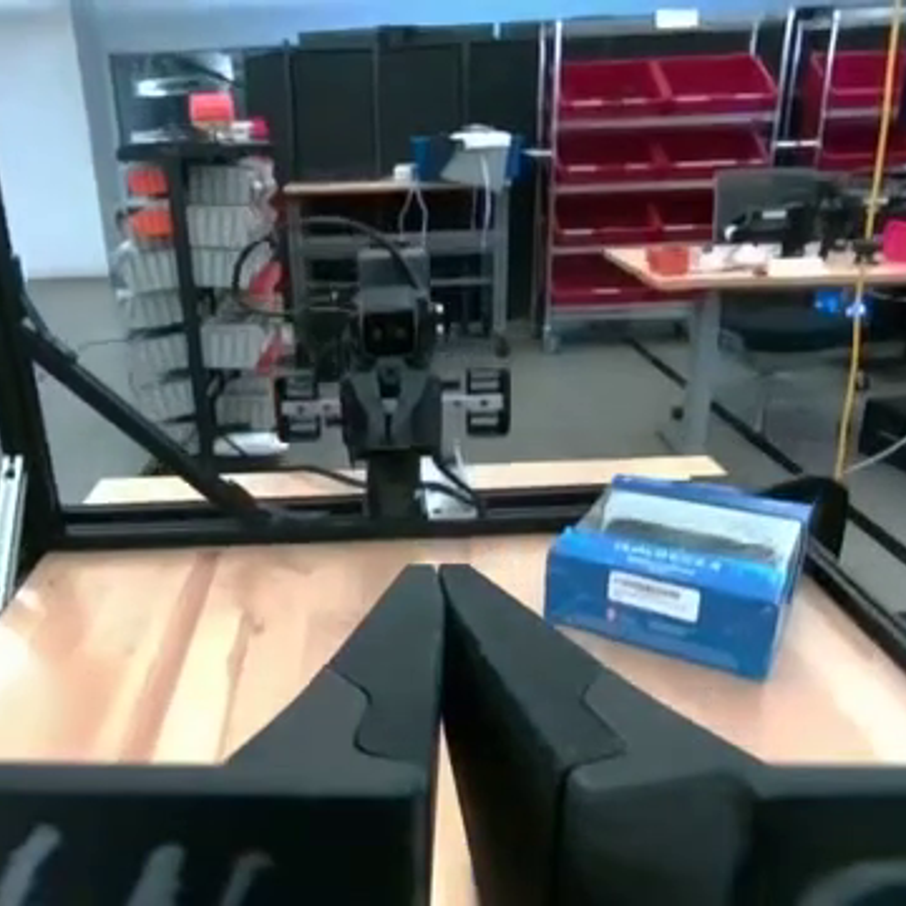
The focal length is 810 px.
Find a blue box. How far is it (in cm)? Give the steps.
Location: (678, 567)
Edges: (563, 531), (791, 595)
Span in the image = √((791 - 563)² + (595 - 531)²) = 237 px
Real span ≈ 16.6 cm
Distance = focal length · real span / span in the image = 810 · 16.6 / 237 = 56.7 cm
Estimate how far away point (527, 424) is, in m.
3.19
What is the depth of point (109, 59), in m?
4.47
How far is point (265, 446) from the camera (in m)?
2.78
